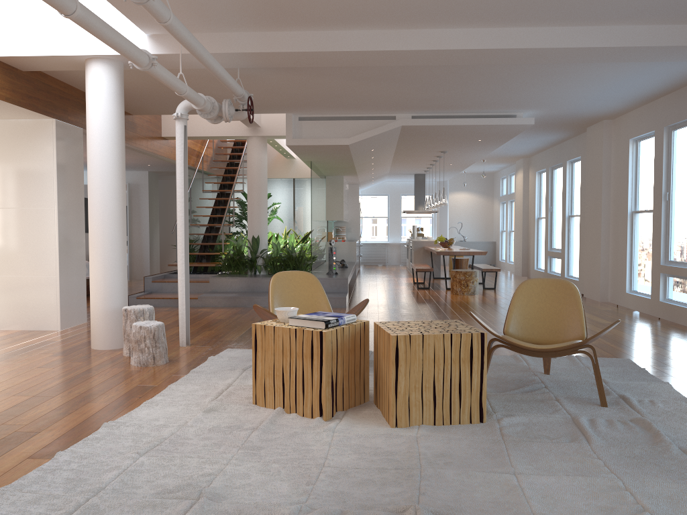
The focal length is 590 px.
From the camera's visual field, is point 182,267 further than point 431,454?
Yes

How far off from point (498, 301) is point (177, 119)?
5.60 metres

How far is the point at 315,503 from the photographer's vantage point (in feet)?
7.72

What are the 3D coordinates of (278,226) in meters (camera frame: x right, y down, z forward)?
(-1.53, -0.73, 13.90)

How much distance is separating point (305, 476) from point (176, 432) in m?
0.91

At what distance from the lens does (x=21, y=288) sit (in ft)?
21.2

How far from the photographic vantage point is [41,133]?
6.36 m

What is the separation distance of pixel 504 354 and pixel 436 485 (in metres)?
2.85

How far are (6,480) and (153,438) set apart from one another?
70 centimetres

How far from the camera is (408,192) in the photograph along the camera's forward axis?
18.1 m

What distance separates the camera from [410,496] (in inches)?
95.4

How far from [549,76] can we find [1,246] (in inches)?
242

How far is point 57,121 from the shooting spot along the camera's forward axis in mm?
6381

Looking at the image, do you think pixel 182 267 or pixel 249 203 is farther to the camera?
pixel 249 203

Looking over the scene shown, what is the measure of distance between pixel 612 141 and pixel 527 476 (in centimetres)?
744

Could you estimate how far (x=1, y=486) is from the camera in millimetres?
2543

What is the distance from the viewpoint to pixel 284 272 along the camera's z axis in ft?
16.7

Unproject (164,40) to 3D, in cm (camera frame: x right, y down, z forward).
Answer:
(-156, -189, 518)

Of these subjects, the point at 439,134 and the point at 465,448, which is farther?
the point at 439,134

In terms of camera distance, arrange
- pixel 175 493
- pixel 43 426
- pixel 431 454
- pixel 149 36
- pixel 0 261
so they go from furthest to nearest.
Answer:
pixel 0 261 > pixel 149 36 > pixel 43 426 > pixel 431 454 > pixel 175 493

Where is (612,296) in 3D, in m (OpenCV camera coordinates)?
(3.97, 0.57, 8.77)

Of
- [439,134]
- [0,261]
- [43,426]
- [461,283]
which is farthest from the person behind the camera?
[461,283]

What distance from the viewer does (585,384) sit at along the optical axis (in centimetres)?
417
